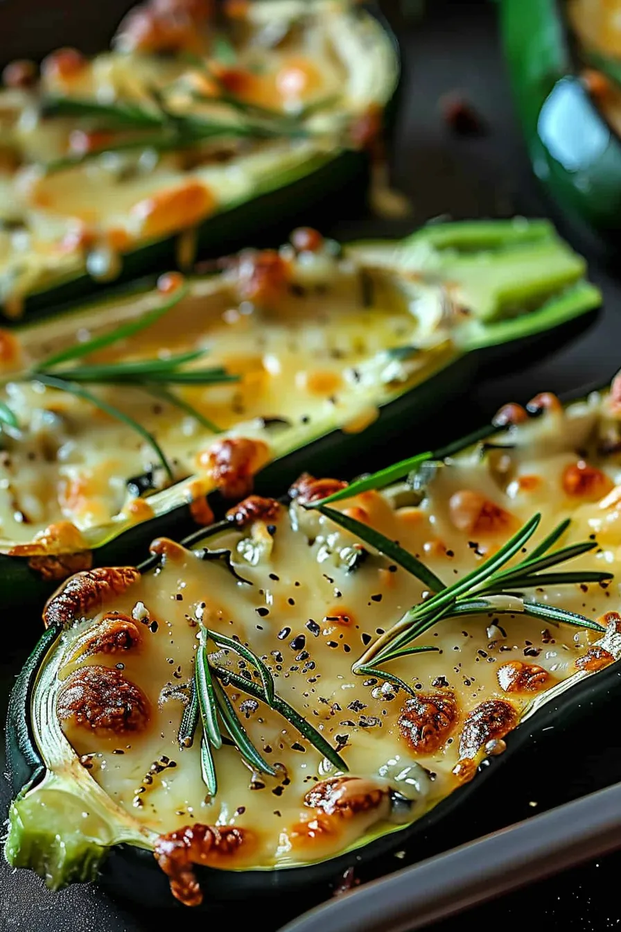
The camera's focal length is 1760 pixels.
For this image, determine the depth of the browned cheese crust at pixel (87, 593). In metres, please.
0.236 m

the depth at point (80, 543) in metres?
0.254 m

Along the viewing direction, how far away is point (366, 548) in metres?
0.247 m

Distance of point (363, 451) from the lens in metres?
0.276 m

What's the distance from my viewpoint to point (611, 645) in metres?
0.234 m

Tell me the distance between point (363, 451) and the browned cheese crust at pixel (87, 593). In metres, please.
0.059 m

